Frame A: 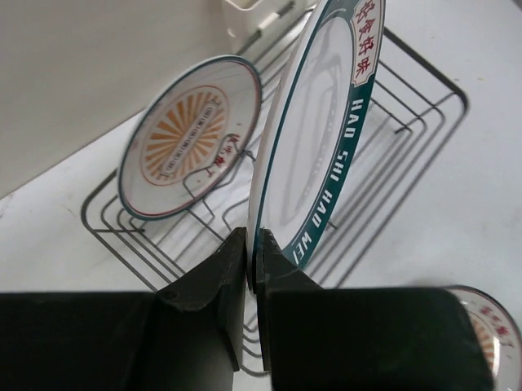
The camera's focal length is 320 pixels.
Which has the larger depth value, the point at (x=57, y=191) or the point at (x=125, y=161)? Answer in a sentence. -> My answer is the point at (x=57, y=191).
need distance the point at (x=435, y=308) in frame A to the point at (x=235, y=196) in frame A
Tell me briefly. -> Approximately 414mm.
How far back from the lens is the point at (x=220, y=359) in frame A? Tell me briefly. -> Around 67mm.
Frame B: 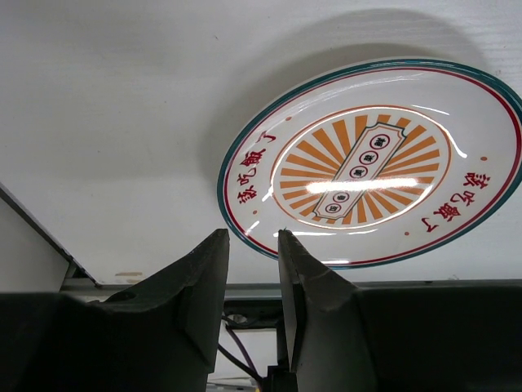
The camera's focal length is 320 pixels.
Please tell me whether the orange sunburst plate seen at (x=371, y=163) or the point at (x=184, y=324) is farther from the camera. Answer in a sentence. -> The orange sunburst plate seen at (x=371, y=163) is further away.
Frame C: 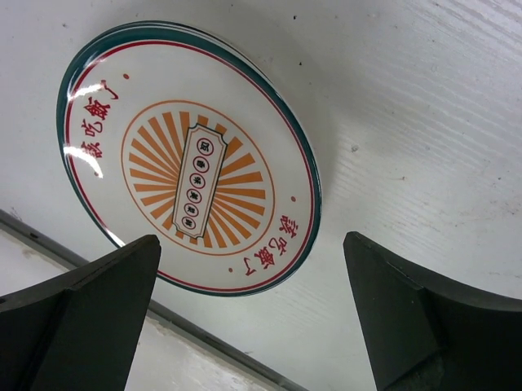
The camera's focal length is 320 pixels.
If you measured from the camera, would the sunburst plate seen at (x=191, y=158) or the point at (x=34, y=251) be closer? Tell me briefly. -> The sunburst plate seen at (x=191, y=158).
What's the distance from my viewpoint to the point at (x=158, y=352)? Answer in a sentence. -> It's roughly 367mm from the lens.
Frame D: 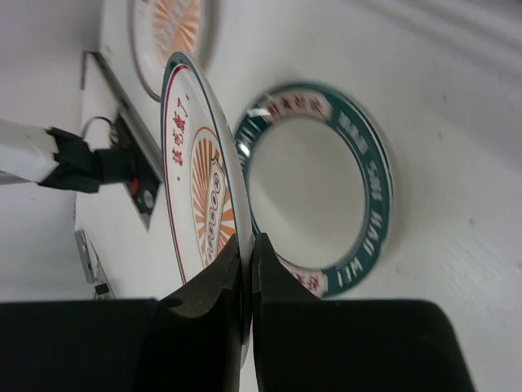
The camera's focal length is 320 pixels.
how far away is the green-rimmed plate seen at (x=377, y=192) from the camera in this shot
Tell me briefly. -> Around 218mm.
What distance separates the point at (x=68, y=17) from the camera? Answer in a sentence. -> The camera is 638mm from the point at (x=68, y=17).
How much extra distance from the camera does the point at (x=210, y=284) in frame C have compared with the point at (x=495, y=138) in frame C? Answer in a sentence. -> Depth difference is 79mm.
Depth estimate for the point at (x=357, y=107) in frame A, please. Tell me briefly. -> Maybe 232mm.
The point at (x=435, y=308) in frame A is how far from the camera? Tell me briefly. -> Around 32mm.
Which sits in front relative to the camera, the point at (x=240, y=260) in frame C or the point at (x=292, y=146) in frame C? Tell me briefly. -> The point at (x=292, y=146) in frame C, I think.
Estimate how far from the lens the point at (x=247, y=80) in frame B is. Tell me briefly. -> Looks like 178mm.
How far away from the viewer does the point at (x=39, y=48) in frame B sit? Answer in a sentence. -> It's 165mm away.
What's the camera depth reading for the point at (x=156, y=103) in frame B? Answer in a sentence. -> It's 189mm away.
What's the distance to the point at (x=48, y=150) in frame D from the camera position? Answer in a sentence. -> It's about 438mm away.
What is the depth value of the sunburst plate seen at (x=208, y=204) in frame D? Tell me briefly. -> 199mm or so.
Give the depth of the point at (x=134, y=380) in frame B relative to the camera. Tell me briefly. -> Around 56mm.
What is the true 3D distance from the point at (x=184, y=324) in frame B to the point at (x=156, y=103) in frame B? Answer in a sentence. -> My estimate is 150mm.
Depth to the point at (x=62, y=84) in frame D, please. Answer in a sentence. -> It's 719mm away.
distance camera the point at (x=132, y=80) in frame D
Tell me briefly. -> 525mm or so.
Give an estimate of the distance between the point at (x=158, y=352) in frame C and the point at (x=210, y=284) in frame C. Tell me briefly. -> Looks like 190mm.
